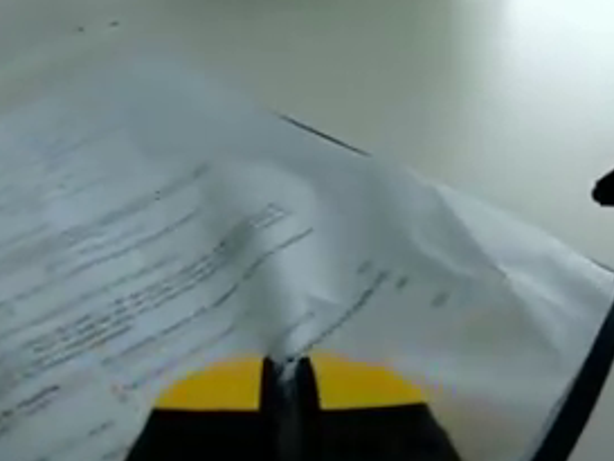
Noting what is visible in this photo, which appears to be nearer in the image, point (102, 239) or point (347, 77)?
point (102, 239)

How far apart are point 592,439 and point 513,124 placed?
181mm

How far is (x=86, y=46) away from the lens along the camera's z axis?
1.186 ft

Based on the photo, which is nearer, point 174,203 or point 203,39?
point 174,203

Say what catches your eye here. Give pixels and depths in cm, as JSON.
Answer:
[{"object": "printed page", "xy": [145, 259], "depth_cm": 15.8}]

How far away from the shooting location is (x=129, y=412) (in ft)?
0.373

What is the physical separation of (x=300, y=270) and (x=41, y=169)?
13.7 centimetres

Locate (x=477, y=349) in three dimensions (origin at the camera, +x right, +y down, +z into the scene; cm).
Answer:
(4.7, 3.4, 12.3)

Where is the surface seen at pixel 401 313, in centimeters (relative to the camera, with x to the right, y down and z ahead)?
(2.7, 2.5, 13.6)

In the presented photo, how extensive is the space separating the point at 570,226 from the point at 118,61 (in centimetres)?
32.3

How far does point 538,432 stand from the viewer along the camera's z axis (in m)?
0.112

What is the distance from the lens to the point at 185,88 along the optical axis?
272 mm

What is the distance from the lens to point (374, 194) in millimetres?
179

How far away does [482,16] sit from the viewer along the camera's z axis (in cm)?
39.9

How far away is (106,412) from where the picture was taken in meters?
0.113

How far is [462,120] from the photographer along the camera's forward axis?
0.809 ft
